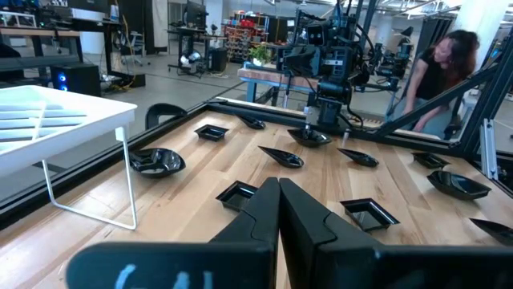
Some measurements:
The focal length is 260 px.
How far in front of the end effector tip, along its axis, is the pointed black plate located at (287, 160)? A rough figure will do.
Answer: Roughly 0.39 meters.
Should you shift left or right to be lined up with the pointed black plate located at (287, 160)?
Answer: Right.
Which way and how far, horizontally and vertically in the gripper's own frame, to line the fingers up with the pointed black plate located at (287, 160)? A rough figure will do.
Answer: Right: 0.05 meters / down: 0.15 meters.
